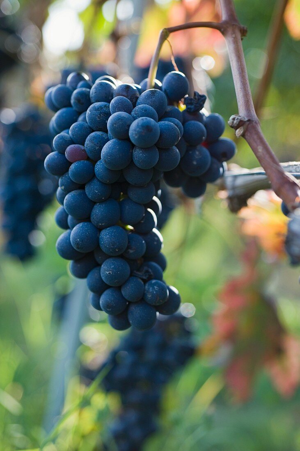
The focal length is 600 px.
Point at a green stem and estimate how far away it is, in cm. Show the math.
Pixel: (166, 36)
Edges: (147, 83), (210, 21)
Apparent size = √((210 - 147)² + (83 - 21)²) = 88 px
Actual size ≈ 4.4 cm
Depth = focal length · actual size / apparent size = 600 · 4.4 / 88 = 30.0 cm
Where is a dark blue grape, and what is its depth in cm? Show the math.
Pixel: (84, 237)
Edges: (84, 222), (85, 252)
Apparent size = √((85 - 84)² + (252 - 222)²) = 30 px
Actual size ≈ 1.5 cm
Depth = focal length · actual size / apparent size = 600 · 1.5 / 30 = 30.0 cm
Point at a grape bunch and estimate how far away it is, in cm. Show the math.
Pixel: (120, 185)
Edges: (120, 82), (120, 329)
Apparent size = 329 - 82 = 247 px
Actual size ≈ 12.3 cm
Depth = focal length · actual size / apparent size = 600 · 12.3 / 247 = 29.9 cm
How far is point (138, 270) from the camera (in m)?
0.31
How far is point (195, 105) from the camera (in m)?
0.32
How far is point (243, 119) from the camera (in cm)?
27.4
